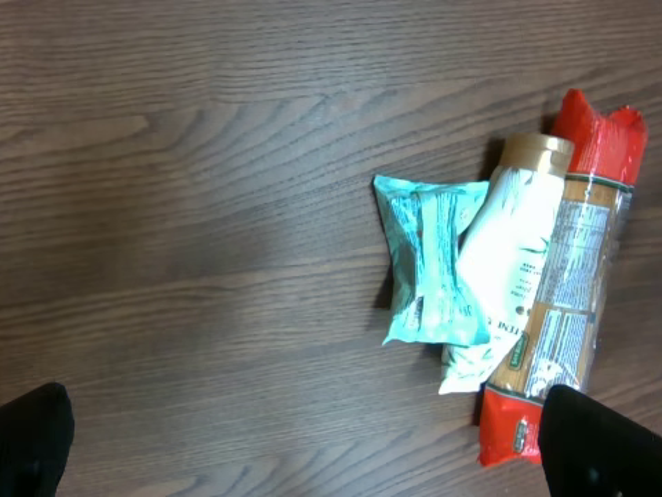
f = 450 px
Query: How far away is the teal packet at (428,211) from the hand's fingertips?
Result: around 255 mm
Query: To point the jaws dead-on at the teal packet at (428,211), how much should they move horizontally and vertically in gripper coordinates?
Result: right 93 mm, down 45 mm
